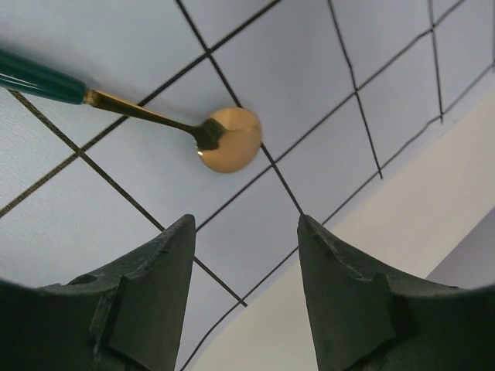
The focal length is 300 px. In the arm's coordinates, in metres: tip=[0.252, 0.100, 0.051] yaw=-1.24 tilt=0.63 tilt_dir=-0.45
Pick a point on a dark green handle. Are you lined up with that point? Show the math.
Dark green handle: pixel (21, 75)
Spot straight below the gripper: (210, 181)
Gap right in the image ≈ -0.078 m
Gap up in the image ≈ 0.067 m
Image right, in the arm's axes = (cos(yaw), sin(yaw)) = (cos(-1.24), sin(-1.24)) = (0.325, -0.946)
Image up, in the arm's axes = (-sin(yaw), cos(yaw)) = (0.946, 0.325)
Move = gap right × image right + gap up × image up = -0.078 × (0.325, -0.946) + 0.067 × (0.946, 0.325) = (0.038, 0.096) m
Goal = tip + move = (0.252, 0.100) + (0.038, 0.096) = (0.290, 0.196) m
Length of the move = √(0.038² + 0.096²) = 0.103 m
Lined up (within 0.02 m)? 0.103 ≥ 0.02, so no
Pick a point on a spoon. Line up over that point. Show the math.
Spoon: pixel (227, 137)
Spot straight below the gripper: (210, 181)
Gap right in the image ≈ 0.011 m
Gap up in the image ≈ 0.027 m
Image right, in the arm's axes = (cos(yaw), sin(yaw)) = (cos(-1.24), sin(-1.24)) = (0.325, -0.946)
Image up, in the arm's axes = (-sin(yaw), cos(yaw)) = (0.946, 0.325)
Move = gap right × image right + gap up × image up = 0.011 × (0.325, -0.946) + 0.027 × (0.946, 0.325) = (0.029, -0.002) m
Goal = tip + move = (0.252, 0.100) + (0.029, -0.002) = (0.281, 0.098) m
Length of the move = √(0.029² + (-0.002)²) = 0.029 m
Lined up to begin with (within 0.02 m)? 0.029 ≥ 0.02, so no
